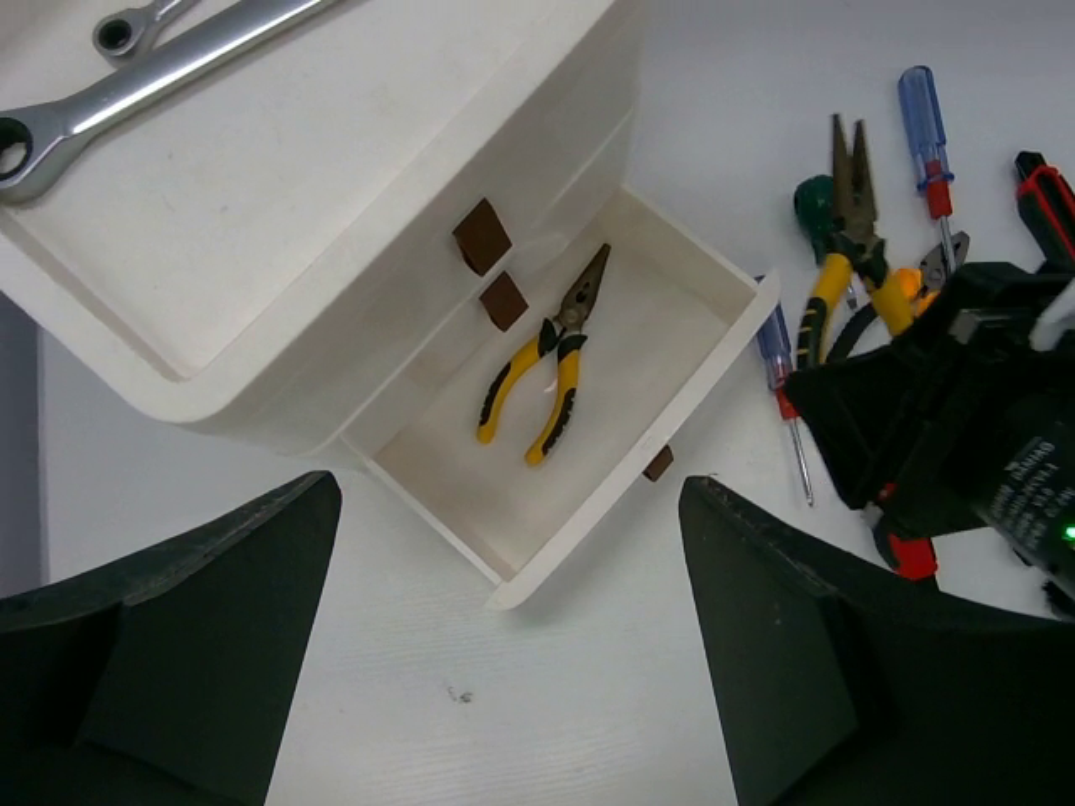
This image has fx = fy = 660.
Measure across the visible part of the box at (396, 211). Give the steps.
Actual size: about 28.0 cm
Endpoints: (232, 67), (662, 445)
Size in pixels = sqrt((662 - 232)^2 + (445 - 67)^2) = 573 px
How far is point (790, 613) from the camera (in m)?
0.09
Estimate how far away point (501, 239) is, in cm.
28.9
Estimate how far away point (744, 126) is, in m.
0.50
